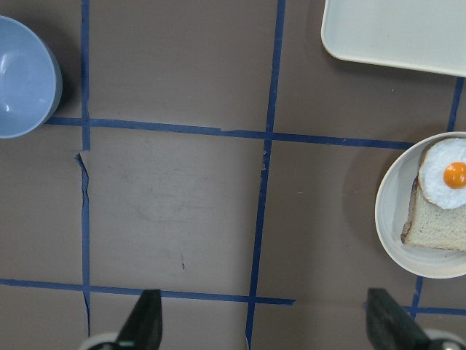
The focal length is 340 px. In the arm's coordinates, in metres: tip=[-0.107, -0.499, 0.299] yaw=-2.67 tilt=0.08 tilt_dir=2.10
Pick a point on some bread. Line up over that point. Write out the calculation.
Bread: at (432, 226)
Where the gripper would land: (243, 177)
Gap right in the image ≈ 0.255 m
Gap up in the image ≈ -0.066 m
Image right, in the arm's axes = (cos(yaw), sin(yaw)) = (cos(-2.67), sin(-2.67)) = (-0.891, -0.454)
Image up, in the arm's axes = (-sin(yaw), cos(yaw)) = (0.454, -0.891)
Move = gap right · image right + gap up · image up = 0.255 · (-0.891, -0.454) + (-0.066) · (0.454, -0.891) = (-0.257, -0.057) m
Goal = tip + move = (-0.107, -0.499) + (-0.257, -0.057) = (-0.364, -0.556) m
Length of the move = √((-0.257)² + (-0.057)²) = 0.263 m
Lined up before the move (within 0.02 m)? 0.263 ≥ 0.02, so no
